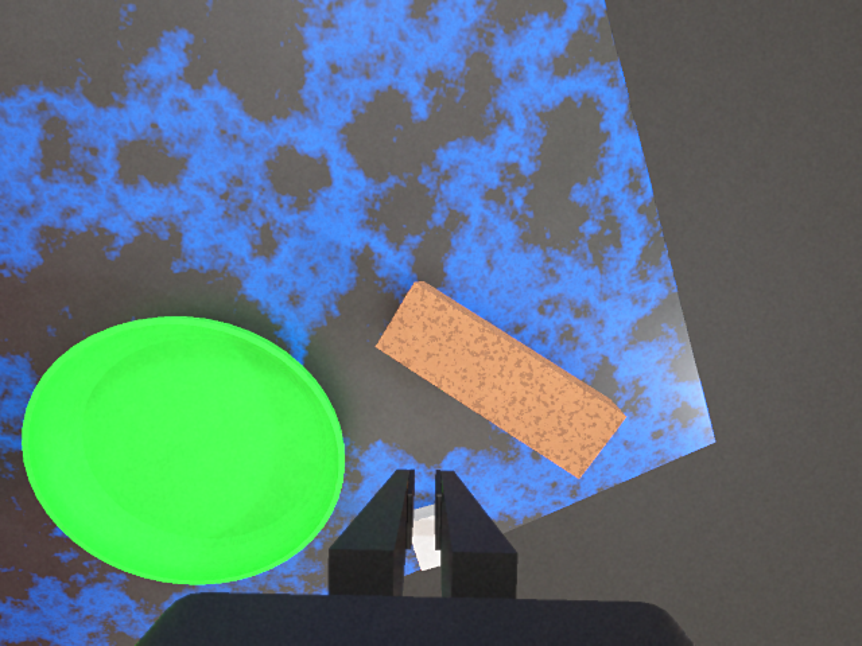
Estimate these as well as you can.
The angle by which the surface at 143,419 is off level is 0 degrees.
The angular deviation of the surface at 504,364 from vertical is 74 degrees.
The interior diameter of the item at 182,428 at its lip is 254 mm.
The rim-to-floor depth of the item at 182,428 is 29 mm.
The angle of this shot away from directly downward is 17 degrees.
